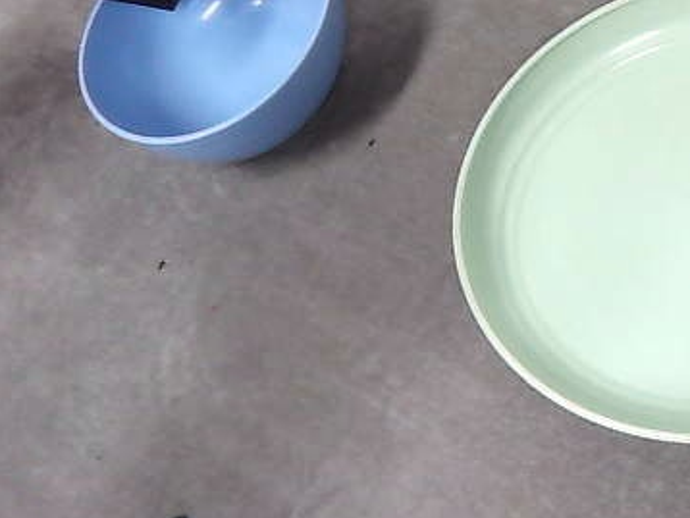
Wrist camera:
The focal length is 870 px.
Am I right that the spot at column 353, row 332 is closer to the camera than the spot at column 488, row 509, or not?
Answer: No.
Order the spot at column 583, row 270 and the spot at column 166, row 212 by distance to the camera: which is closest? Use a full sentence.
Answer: Weighing the spot at column 583, row 270 against the spot at column 166, row 212 for camera distance, the nearer is the spot at column 583, row 270.
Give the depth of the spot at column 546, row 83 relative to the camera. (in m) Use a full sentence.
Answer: Along the camera's viewing axis, the spot at column 546, row 83 is 0.381 m out.
